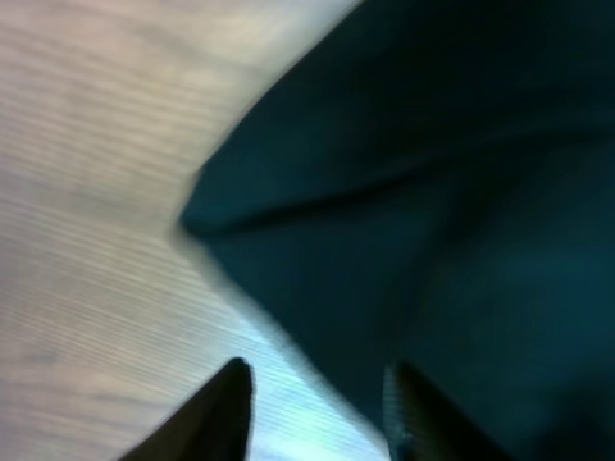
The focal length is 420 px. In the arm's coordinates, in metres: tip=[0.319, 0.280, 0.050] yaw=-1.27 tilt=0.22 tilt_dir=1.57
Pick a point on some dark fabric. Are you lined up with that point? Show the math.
Dark fabric: at (459, 205)
Where the gripper would land: (350, 277)
Offset right in the picture ≈ 0.033 m
Offset up in the picture ≈ 0.029 m
Picture right, in the arm's axes = (cos(yaw), sin(yaw)) = (cos(-1.27), sin(-1.27)) = (0.296, -0.955)
Picture up, in the arm's axes = (-sin(yaw), cos(yaw)) = (0.955, 0.296)
Move = offset right × picture right + offset up × picture up = 0.033 × (0.296, -0.955) + 0.029 × (0.955, 0.296) = (0.037, -0.023) m
New position = tip + move = (0.319, 0.280) + (0.037, -0.023) = (0.356, 0.257) m
Distance to move = √(0.037² + (-0.023)²) = 0.044 m
Lined up (within 0.02 m)? 0.044 ≥ 0.02, so no
